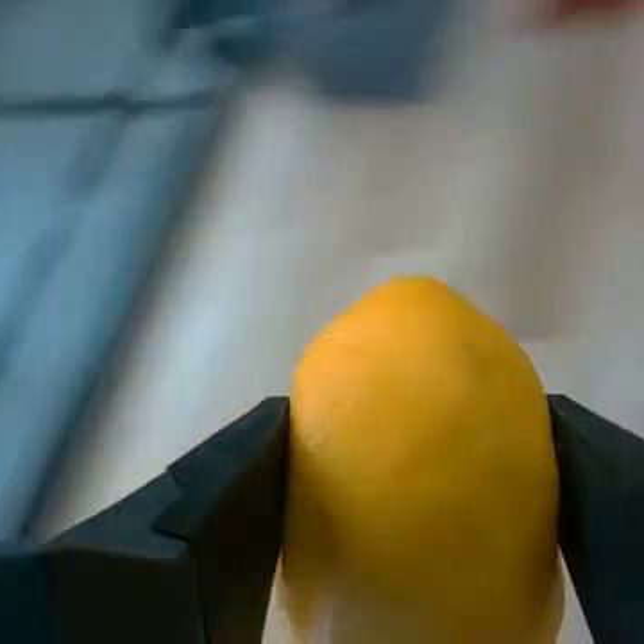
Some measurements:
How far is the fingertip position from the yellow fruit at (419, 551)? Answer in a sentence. Right now, the yellow fruit at (419, 551) is 0.031 meters from the gripper tips.
